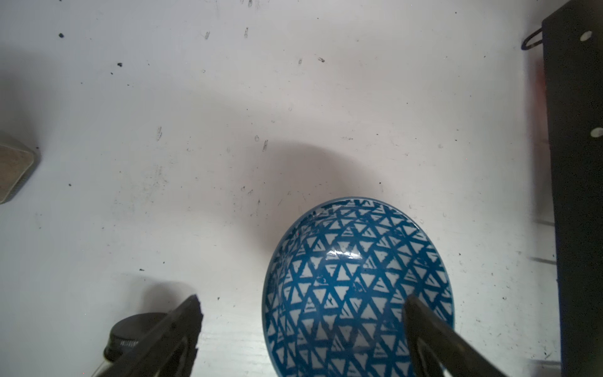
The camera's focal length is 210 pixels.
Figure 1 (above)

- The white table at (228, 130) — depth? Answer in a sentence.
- It's about 20.7 centimeters away.
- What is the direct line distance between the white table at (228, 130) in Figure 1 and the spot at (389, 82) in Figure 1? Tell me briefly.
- Roughly 18.1 centimeters in a straight line.
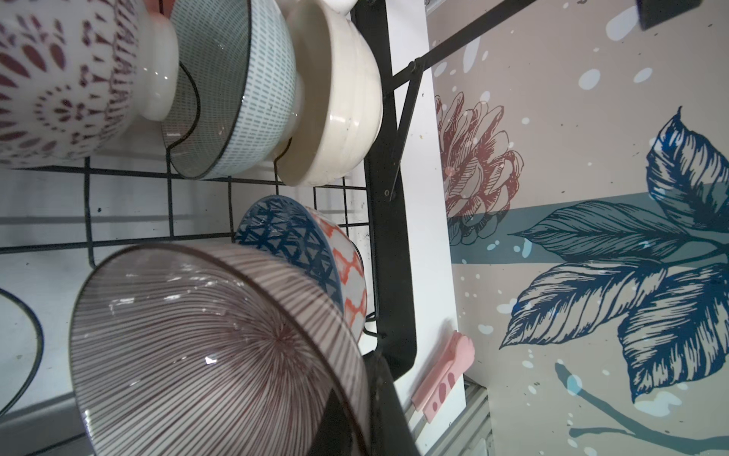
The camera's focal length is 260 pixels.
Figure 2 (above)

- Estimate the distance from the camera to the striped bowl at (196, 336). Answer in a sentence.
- I'd estimate 11.8 centimeters.
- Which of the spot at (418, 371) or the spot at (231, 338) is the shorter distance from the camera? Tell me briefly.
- The spot at (231, 338), it seems.
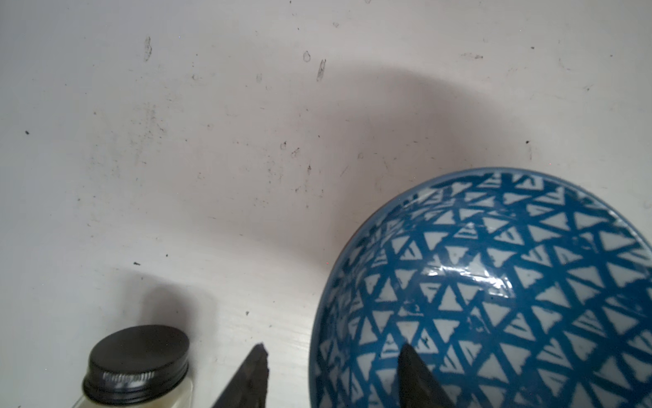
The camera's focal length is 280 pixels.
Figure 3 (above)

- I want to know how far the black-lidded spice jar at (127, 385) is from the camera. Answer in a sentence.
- The camera is 12.6 centimeters from the black-lidded spice jar at (127, 385).
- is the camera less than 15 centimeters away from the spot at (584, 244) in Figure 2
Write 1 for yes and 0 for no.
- 0
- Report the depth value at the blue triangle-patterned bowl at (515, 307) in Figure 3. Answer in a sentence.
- The blue triangle-patterned bowl at (515, 307) in Figure 3 sits about 12.6 centimeters away.
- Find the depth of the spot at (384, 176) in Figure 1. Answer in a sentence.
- I'd estimate 21.9 centimeters.
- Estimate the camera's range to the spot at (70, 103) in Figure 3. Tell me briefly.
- Estimated at 15.8 centimeters.
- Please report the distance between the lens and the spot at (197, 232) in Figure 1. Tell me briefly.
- Looks like 18.9 centimeters.
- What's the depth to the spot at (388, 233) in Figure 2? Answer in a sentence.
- The spot at (388, 233) in Figure 2 sits about 24.9 centimeters away.
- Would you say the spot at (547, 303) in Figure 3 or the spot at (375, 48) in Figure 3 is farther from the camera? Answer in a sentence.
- The spot at (375, 48) in Figure 3 is further away.
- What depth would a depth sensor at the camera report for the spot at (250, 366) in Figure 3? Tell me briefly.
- About 8.4 centimeters.
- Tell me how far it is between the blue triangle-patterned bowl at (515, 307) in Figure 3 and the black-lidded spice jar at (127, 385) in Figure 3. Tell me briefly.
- Roughly 17.5 centimeters in a straight line.
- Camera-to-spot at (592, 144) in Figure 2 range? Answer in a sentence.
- That's 34.7 centimeters.
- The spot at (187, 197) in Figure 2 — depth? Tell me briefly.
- Roughly 18.1 centimeters from the viewpoint.
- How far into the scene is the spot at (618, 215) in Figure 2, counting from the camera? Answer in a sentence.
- The spot at (618, 215) in Figure 2 sits about 33.2 centimeters away.
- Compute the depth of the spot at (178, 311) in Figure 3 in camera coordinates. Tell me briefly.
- Maybe 16.2 centimeters.
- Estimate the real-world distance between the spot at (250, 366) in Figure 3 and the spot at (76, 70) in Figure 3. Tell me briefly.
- About 18.0 centimeters.
